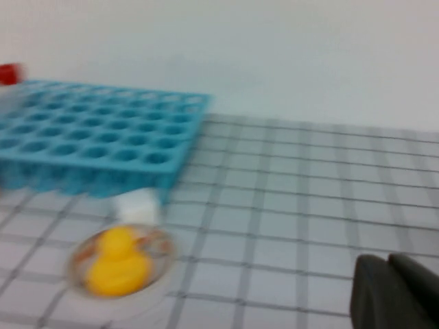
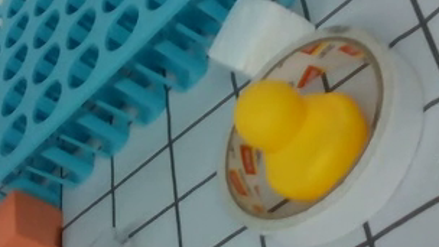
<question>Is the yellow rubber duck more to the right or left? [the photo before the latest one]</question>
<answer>Left.</answer>
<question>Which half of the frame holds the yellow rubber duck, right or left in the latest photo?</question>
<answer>Right.</answer>
